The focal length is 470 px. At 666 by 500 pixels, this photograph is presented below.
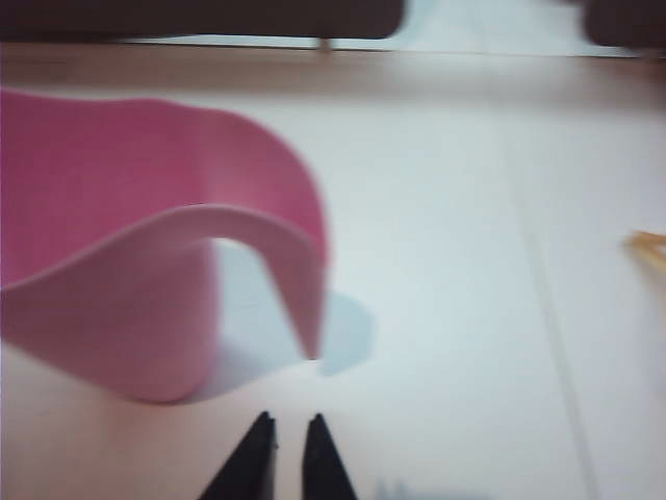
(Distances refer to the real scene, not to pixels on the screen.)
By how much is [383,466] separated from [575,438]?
13.0 centimetres

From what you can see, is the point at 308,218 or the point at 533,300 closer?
the point at 308,218

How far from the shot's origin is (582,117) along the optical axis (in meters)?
0.52

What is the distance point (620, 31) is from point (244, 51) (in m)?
0.45

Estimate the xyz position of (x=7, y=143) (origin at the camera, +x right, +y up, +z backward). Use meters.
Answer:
(-0.163, 0.052, -0.233)

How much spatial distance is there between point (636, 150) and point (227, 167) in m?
0.45

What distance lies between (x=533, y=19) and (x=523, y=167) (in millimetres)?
306

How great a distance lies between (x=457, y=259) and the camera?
0.41 meters

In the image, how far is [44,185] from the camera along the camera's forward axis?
0.25m

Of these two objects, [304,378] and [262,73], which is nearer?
[304,378]

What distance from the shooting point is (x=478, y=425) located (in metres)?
0.32

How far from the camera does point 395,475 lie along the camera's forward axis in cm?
30.4

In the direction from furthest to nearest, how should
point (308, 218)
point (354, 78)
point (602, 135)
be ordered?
point (354, 78)
point (602, 135)
point (308, 218)

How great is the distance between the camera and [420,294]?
15.22 inches

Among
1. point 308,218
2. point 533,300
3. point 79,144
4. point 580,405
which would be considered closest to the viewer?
point 308,218

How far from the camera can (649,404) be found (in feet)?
1.08

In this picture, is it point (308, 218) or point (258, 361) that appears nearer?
point (308, 218)

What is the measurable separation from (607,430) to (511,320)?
95 mm

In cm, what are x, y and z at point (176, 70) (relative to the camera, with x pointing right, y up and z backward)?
(-20.0, 21.9, -58.4)

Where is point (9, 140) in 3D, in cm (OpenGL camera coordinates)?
(-16.2, 5.3, -23.3)

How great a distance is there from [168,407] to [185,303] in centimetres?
13.1

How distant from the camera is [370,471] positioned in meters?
0.31

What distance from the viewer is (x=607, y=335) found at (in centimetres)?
36.1
